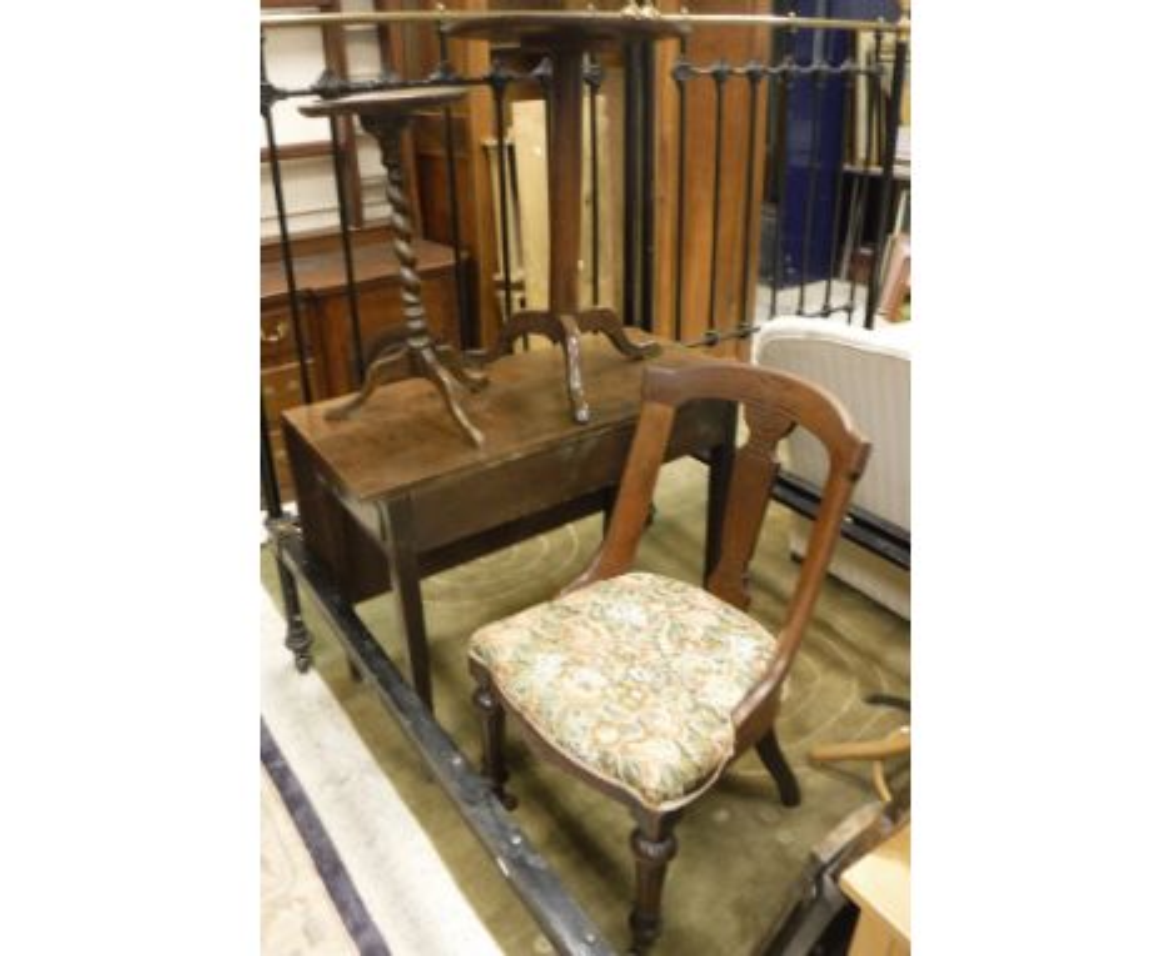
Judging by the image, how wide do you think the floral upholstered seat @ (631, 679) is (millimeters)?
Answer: Approximately 442 mm.
